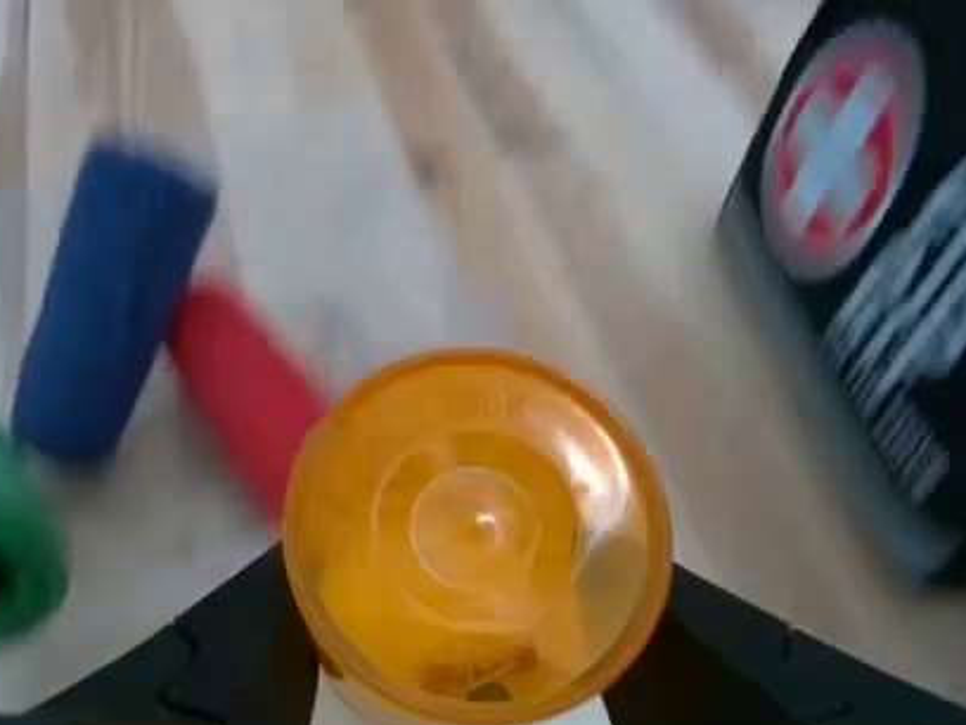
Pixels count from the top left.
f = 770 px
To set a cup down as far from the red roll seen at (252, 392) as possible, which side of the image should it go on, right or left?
Right
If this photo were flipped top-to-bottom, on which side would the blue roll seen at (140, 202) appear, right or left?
Left
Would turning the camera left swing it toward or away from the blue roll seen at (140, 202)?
Toward
